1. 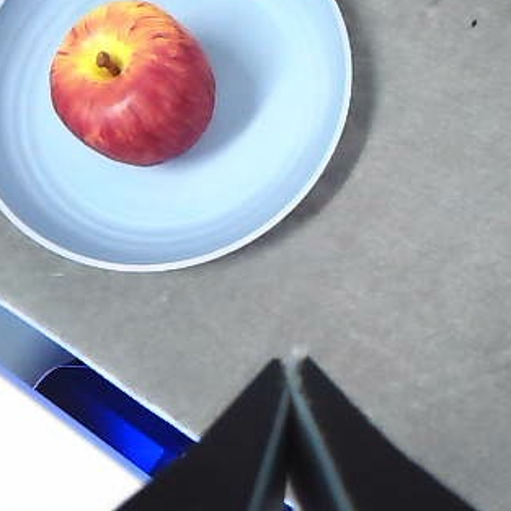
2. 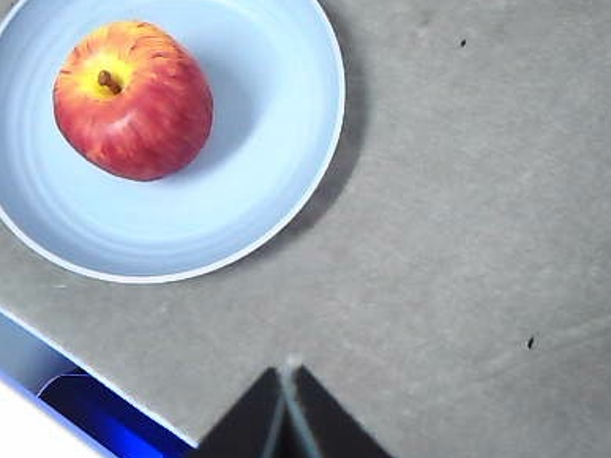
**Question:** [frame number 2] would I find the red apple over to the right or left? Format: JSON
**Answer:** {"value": "left"}

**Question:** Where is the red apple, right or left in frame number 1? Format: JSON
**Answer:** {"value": "left"}

